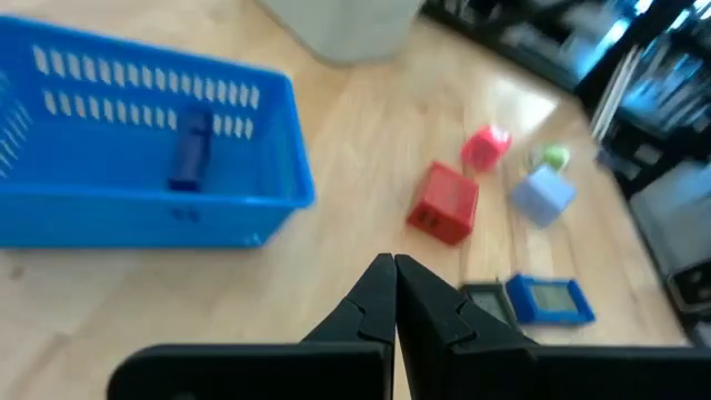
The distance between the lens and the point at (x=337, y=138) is 315 mm.
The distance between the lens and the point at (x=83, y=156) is 210 mm.
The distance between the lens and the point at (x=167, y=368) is 36 mm.
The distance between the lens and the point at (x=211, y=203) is 160 mm.
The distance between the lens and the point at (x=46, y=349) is 150 mm.
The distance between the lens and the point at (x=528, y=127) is 492 mm.
